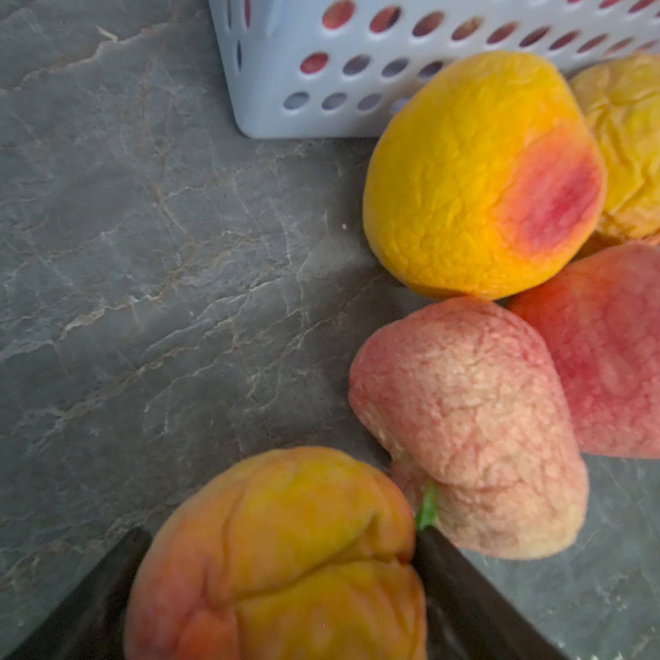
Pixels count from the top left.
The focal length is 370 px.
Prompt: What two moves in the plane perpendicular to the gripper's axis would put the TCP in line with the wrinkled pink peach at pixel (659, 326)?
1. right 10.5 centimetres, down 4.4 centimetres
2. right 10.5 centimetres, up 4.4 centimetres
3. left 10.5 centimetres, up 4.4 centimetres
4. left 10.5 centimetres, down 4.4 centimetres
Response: 2. right 10.5 centimetres, up 4.4 centimetres

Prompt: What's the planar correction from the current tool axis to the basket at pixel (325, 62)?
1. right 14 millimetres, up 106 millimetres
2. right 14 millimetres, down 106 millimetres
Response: 1. right 14 millimetres, up 106 millimetres

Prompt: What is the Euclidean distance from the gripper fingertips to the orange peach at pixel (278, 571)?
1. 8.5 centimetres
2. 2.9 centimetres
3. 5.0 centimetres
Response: 2. 2.9 centimetres

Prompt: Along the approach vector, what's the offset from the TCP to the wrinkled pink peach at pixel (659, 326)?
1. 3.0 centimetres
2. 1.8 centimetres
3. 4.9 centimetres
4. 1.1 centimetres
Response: 1. 3.0 centimetres

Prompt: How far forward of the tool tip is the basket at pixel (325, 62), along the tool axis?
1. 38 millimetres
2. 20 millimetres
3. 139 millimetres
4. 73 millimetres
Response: 4. 73 millimetres

